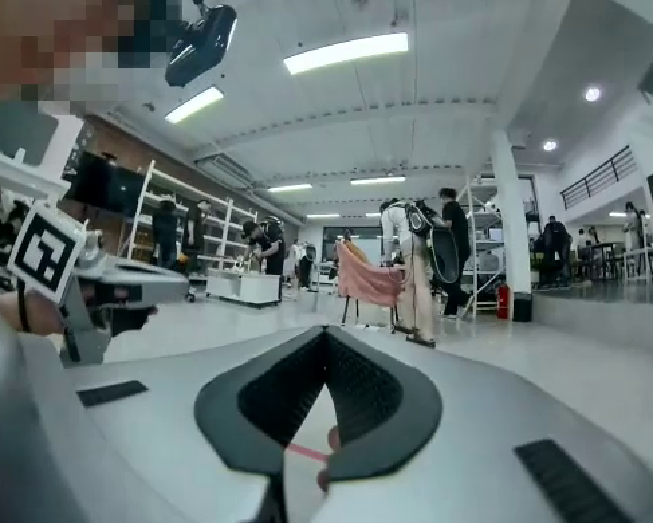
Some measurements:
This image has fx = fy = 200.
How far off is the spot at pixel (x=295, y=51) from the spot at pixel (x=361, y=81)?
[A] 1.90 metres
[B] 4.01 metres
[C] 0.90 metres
[C]

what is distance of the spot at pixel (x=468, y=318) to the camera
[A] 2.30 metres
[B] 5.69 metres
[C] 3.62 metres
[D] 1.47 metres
[A]

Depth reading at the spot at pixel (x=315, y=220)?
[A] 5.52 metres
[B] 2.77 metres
[A]

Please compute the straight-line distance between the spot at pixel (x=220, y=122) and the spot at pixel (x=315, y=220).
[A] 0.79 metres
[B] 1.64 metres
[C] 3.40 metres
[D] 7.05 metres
[C]

